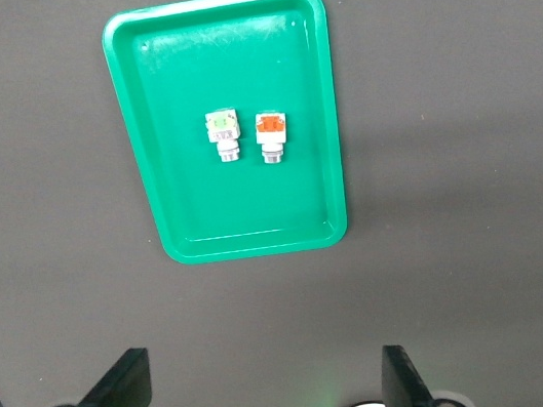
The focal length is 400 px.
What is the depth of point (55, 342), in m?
0.678
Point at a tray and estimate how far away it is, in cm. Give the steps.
Position in the image: (249, 53)
Endpoints: (132, 144), (335, 110)
Apparent size = sqrt((335 - 132)**2 + (144 - 110)**2) = 206 px
True size ~ 26.4 cm
Distance from the camera = focal length * true size / apparent size = 400 * 26.4 / 206 = 51.3 cm
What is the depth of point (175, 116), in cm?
52.6
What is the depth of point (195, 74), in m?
0.505
